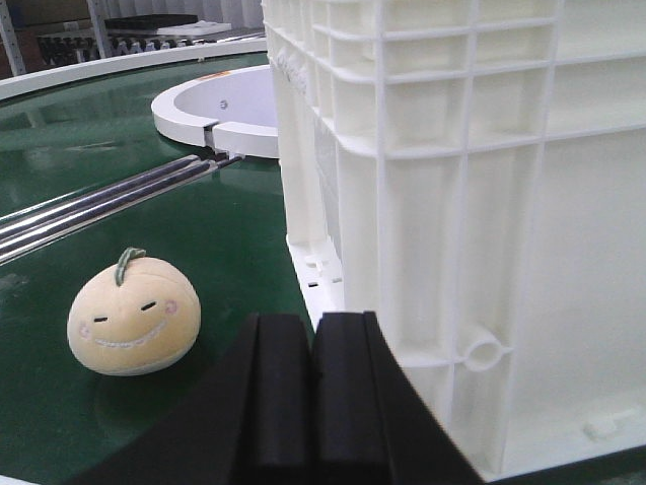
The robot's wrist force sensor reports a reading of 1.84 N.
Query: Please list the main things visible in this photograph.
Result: Smiling round toy, white crate, metal rails, white ring, black gripper
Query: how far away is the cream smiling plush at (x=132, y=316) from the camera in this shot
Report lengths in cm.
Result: It's roughly 29.6 cm from the lens.
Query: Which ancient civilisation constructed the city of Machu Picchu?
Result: The Inca civilisation
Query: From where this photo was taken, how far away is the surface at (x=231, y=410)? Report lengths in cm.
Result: Roughly 7.6 cm from the viewpoint.
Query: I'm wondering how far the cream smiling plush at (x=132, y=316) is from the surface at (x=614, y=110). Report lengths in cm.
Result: Roughly 26.1 cm in a straight line.
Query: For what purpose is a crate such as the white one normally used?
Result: Storing and carrying items
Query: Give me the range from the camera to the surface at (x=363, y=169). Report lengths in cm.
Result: 19.1 cm, roughly.
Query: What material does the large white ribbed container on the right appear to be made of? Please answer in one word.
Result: Plastic
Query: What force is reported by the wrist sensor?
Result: The wrist sensor reports a force of 1.84 N.
